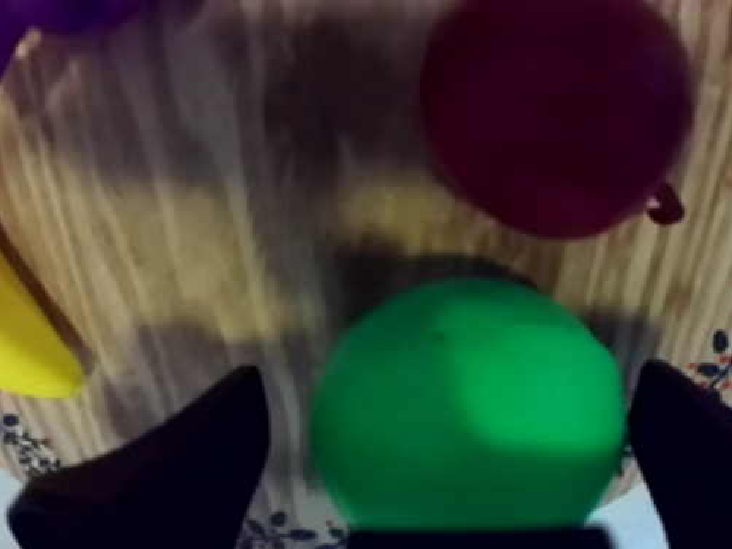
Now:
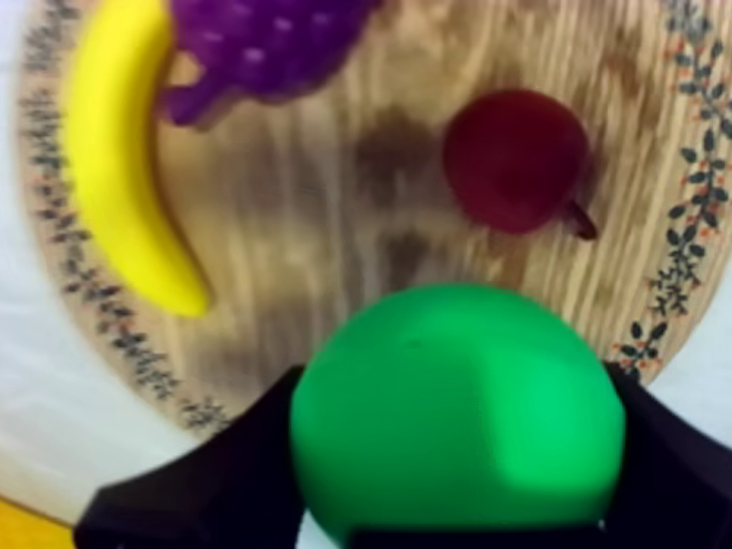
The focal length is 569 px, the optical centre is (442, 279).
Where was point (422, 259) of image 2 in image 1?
[394, 272]
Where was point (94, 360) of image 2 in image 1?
out of view
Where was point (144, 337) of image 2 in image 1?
[15, 419]
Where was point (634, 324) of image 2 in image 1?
[718, 333]
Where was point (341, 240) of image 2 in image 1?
[260, 256]
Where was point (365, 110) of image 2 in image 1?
[273, 33]
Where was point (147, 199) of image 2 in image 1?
out of view
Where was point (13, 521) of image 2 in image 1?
out of view
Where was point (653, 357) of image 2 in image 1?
out of view
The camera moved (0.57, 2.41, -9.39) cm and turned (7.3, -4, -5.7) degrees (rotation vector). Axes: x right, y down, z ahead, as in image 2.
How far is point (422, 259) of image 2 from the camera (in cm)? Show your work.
Match in image 1: (394, 272)
Lens distortion: small
Corrected for the turn = (394, 272) rotated by (-7.3, 4, 5.7) degrees = (431, 342)
Parallax in y = 342 − 259 = 83 px
Pixels from centre = 342 − 279 = 63 px
Depth = (focal length × move down − pixels from centre × move ahead) ÷ parallax = (569 × 2.41 − 63 × (-9.39)) ÷ 83 = (1371.29 − (-591.57)) ÷ 83 = 1962.86 ÷ 83 = 23.6 cm
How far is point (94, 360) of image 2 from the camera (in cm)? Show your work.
Match in image 1: out of view, so can't triangulate
Estimated depth ≈ 25.6 cm
